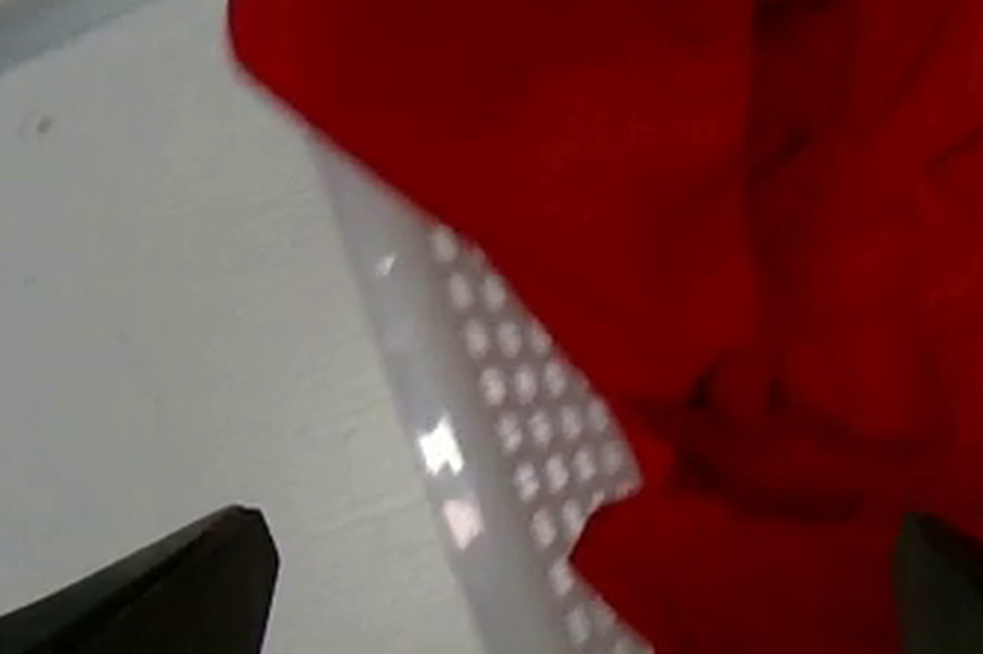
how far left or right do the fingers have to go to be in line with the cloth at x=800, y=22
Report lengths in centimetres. right 4 centimetres
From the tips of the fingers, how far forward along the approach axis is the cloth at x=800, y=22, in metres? 0.16 metres
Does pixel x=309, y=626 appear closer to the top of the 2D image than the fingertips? no
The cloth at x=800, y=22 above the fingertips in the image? yes
